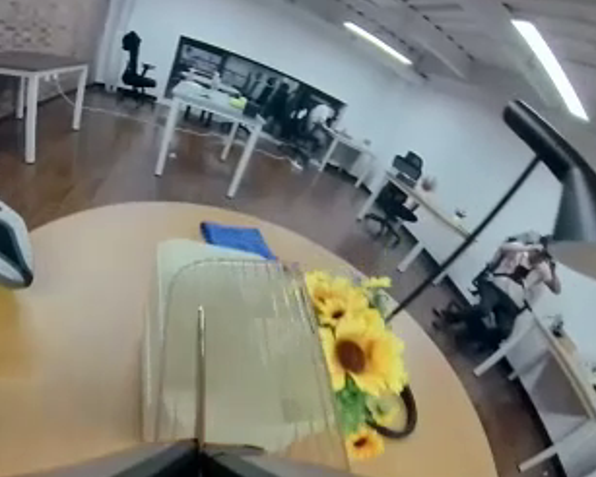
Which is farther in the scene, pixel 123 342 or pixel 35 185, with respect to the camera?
pixel 35 185

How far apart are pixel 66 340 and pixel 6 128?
3395 millimetres

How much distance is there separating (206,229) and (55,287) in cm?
33.9

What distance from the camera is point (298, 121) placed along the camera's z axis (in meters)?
6.021

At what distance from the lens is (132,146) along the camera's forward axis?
9.528 ft

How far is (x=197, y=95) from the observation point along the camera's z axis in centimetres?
244.7

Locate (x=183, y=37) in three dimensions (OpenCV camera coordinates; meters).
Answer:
(-1.867, -3.930, 4.902)

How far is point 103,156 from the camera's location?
241.5 cm

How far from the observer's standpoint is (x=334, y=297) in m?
0.329

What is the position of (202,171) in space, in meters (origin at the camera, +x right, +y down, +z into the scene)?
(-1.027, -0.781, 3.182)

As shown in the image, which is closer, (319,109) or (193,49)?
(193,49)

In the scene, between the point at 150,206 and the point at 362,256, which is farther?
the point at 362,256

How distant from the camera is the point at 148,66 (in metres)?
4.648

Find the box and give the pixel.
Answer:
(154, 371)

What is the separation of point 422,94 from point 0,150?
20.546 ft

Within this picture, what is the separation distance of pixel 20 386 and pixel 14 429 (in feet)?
0.164

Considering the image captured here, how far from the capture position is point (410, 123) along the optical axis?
5525mm

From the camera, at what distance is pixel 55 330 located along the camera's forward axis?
26.1cm
